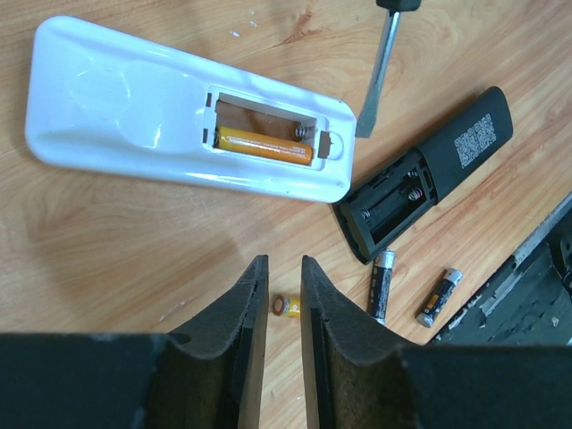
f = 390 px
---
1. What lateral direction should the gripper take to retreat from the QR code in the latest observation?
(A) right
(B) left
B
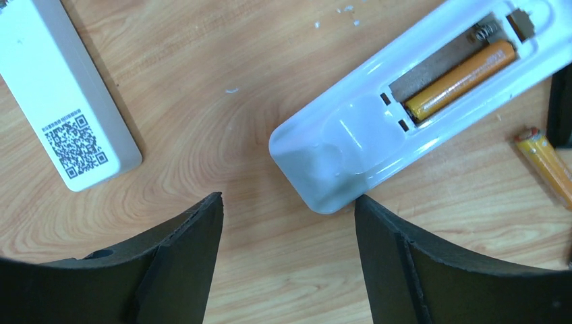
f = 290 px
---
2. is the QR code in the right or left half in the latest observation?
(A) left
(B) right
A
